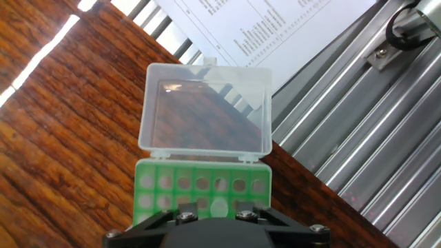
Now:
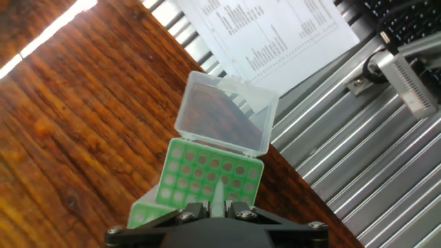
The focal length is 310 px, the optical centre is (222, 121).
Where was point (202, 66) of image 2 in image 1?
[181, 59]
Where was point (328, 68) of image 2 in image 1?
[340, 40]
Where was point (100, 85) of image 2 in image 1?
[56, 100]
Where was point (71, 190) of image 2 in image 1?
[36, 237]
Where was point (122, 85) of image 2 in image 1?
[82, 96]
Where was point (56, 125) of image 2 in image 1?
[7, 158]
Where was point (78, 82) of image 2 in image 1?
[28, 100]
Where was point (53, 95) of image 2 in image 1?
out of view
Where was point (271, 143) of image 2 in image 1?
[280, 145]
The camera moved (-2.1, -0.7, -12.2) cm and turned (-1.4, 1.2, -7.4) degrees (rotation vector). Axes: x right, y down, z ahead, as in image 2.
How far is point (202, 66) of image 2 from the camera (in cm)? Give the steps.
Same point in image 1: (181, 59)
Lens distortion: small
Corrected for the turn = (181, 59) rotated by (1.4, -1.2, 7.4) degrees = (183, 46)
Disparity in y = 46 - 66 = -20 px
Pixels from centre = 46 - 121 = -75 px
Depth = (focal length · move down - pixels from centre · move ahead) / disparity = (310 · (-0.7) - (-75) · (-12.2)) / (-20) = (-217 - 915) / (-20) = -1132 / (-20) = 56.6 cm
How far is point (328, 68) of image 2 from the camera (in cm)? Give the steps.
Same point in image 1: (340, 40)
Lens distortion: small
Corrected for the turn = (340, 40) rotated by (1.4, -1.2, 7.4) degrees = (343, 48)
Disparity in y = 48 - 68 = -20 px
Pixels from centre = 48 - 121 = -73 px
Depth = (focal length · move down - pixels from centre · move ahead) / disparity = (310 · (-0.7) - (-73) · (-12.2)) / (-20) = (-217 - 890.6) / (-20) = -1107.6 / (-20) = 55.4 cm
